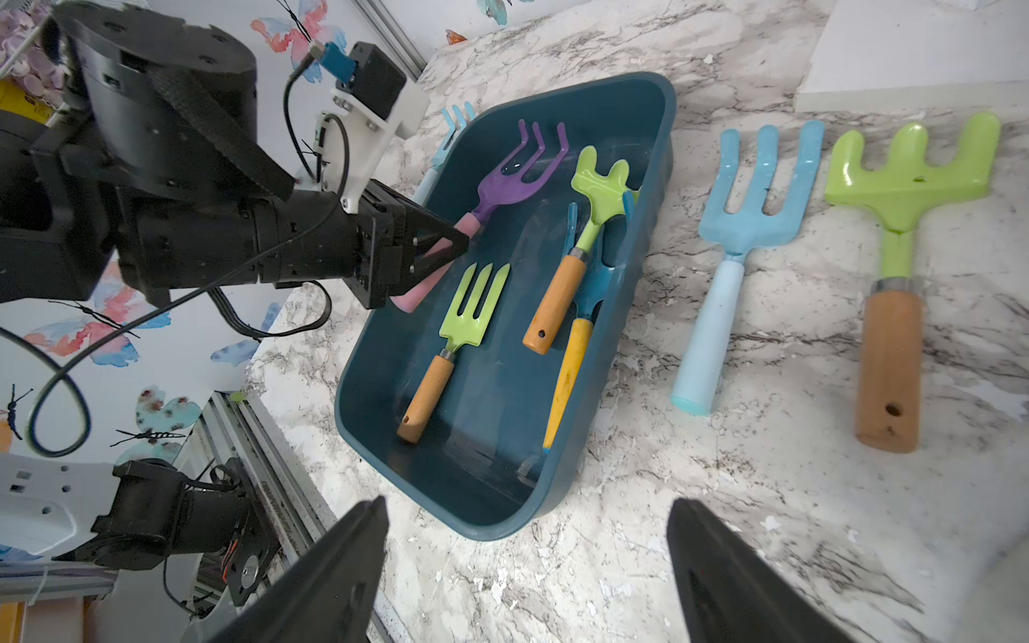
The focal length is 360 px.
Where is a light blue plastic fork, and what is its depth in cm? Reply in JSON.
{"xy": [745, 231], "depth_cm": 26.4}
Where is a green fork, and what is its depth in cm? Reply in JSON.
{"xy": [462, 329], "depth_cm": 37.4}
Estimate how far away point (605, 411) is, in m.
0.275
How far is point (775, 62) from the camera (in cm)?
31.3
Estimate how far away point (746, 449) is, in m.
0.221
